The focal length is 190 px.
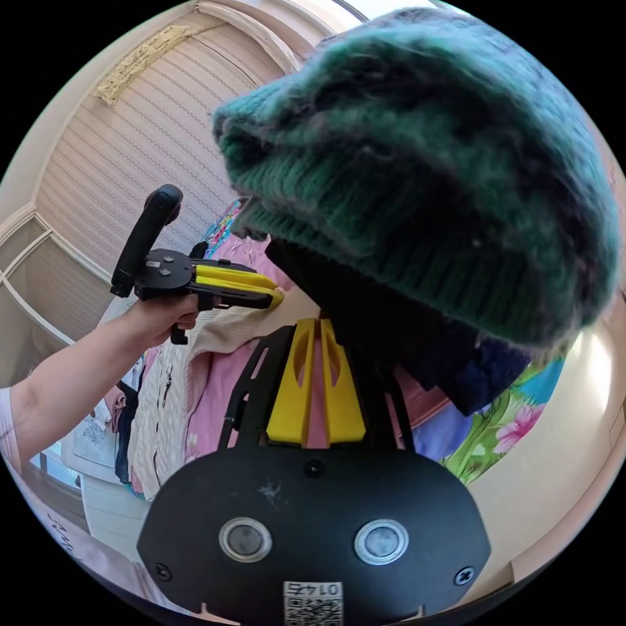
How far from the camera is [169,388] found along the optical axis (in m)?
0.570

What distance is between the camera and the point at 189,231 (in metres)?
2.059

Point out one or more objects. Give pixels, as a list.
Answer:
- striped wall (145,143)
- window frames (29,279)
- bare forearm (64,386)

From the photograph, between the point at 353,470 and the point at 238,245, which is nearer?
the point at 353,470

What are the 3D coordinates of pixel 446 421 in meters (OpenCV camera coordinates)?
(0.147, 0.118, 0.158)

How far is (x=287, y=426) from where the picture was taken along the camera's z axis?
0.196ft

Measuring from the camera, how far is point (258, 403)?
0.221ft

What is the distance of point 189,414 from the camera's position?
0.421m

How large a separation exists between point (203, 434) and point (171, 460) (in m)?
0.293

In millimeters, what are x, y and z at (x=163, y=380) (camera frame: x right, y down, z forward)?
(-665, 291, 661)

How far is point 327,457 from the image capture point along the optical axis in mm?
45

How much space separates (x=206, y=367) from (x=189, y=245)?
2425 millimetres

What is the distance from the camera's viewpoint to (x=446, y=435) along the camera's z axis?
155 mm

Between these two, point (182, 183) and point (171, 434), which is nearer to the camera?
point (171, 434)

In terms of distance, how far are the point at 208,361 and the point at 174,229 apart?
7.983 feet

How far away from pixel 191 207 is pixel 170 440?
2489 mm

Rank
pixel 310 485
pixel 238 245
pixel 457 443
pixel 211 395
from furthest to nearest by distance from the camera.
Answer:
1. pixel 238 245
2. pixel 211 395
3. pixel 457 443
4. pixel 310 485

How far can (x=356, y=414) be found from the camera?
64 mm
